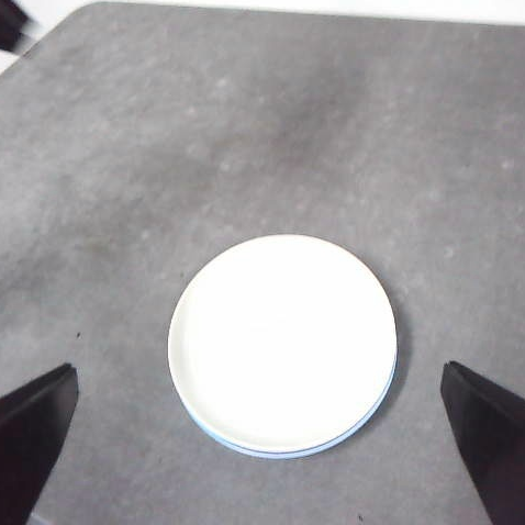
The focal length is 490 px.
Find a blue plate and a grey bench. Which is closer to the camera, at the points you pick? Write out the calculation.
Blue plate: at (365, 420), depth ≈ 39.8 cm
Grey bench: at (227, 140), depth ≈ 65.0 cm
Depths: 39.8 < 65.0
Closer: blue plate
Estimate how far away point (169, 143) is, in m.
0.67
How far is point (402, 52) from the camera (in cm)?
69.0
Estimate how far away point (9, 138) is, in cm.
73.9
